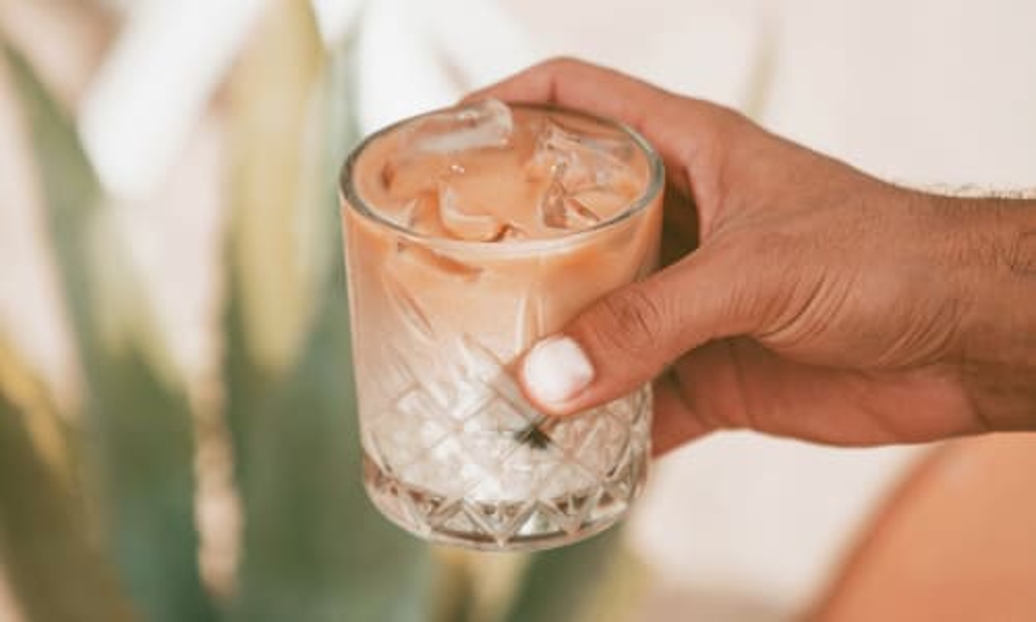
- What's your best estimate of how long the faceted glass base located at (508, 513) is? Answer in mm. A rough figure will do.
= 67
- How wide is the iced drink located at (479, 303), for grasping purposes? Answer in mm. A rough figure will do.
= 76
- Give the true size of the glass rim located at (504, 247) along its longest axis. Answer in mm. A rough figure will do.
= 81
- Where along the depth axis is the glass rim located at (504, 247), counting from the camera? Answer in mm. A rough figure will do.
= 537
